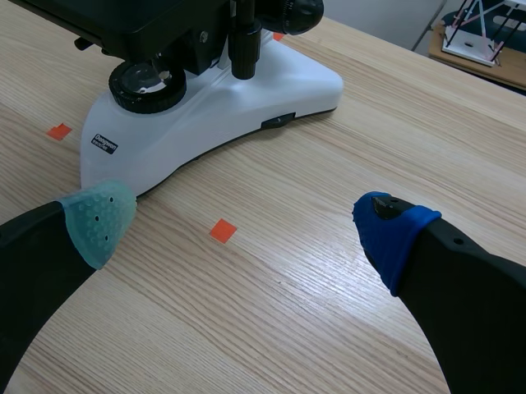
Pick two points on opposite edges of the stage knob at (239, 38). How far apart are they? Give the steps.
Actual size ≈ 2.6 cm
Edges: (228, 38), (260, 40)
Apparent size = √((260 − 228)² + (40 − 38)²) = 32 px
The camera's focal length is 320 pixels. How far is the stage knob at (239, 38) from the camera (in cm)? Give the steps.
Depth = focal length × actual size / apparent size = 320 × 2.6 / 32 = 26.0 cm
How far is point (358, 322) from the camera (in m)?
0.27
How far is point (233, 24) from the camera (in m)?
0.25
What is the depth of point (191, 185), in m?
0.33
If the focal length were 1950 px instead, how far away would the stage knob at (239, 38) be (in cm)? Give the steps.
Depth = focal length × actual size / apparent size = 1950 × 2.6 / 32 = 158.4 cm
